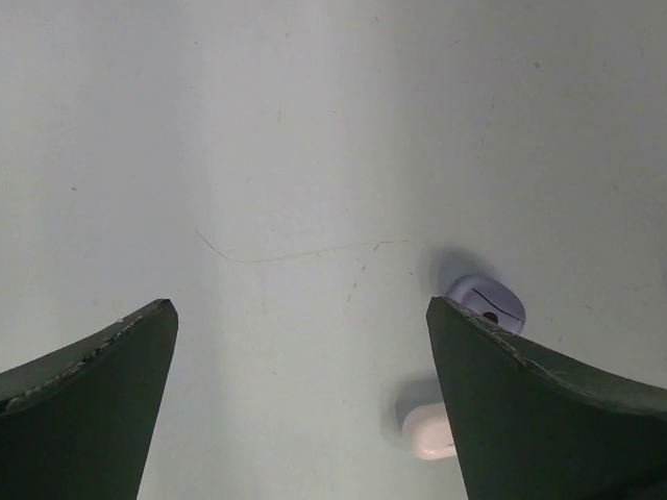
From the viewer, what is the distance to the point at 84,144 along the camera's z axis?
1.040 ft

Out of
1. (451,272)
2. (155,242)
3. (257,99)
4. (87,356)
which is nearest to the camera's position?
(87,356)

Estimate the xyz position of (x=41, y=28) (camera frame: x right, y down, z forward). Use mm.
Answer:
(-215, -163, 315)

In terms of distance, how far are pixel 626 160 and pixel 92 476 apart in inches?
18.08

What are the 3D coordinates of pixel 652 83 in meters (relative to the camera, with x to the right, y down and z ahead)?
(0.285, -0.149, 0.416)

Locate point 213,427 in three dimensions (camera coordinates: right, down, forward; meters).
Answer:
(-0.089, 0.132, 0.326)

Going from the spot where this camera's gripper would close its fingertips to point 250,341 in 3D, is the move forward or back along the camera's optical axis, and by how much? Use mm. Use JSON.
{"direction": "forward", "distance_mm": 186}

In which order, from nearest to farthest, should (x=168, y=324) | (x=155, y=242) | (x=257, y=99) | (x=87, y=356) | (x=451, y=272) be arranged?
(x=87, y=356), (x=168, y=324), (x=155, y=242), (x=257, y=99), (x=451, y=272)

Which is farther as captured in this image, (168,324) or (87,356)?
(168,324)

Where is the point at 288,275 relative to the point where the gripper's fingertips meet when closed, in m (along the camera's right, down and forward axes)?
(-0.024, 0.000, 0.194)

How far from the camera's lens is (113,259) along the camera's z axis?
1.040 feet

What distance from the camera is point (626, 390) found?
2.97 inches

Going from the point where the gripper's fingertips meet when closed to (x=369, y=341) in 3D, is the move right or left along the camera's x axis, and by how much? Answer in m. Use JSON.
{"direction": "right", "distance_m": 0.039}

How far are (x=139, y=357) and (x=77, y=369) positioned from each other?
0.101 feet

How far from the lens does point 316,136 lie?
1.157 feet

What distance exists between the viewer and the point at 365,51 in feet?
1.20

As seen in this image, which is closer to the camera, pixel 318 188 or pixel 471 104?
pixel 318 188

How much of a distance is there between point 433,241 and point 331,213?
86 millimetres

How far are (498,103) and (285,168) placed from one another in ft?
0.62

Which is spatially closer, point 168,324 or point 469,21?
point 168,324

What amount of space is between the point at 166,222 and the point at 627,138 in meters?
0.40

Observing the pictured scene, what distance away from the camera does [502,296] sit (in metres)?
0.35

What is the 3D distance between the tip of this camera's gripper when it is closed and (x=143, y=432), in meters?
0.06

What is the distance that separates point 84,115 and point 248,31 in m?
0.14

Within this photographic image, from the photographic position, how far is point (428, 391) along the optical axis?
0.36m

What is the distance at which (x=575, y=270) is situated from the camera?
392mm

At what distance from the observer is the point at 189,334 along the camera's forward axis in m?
0.33
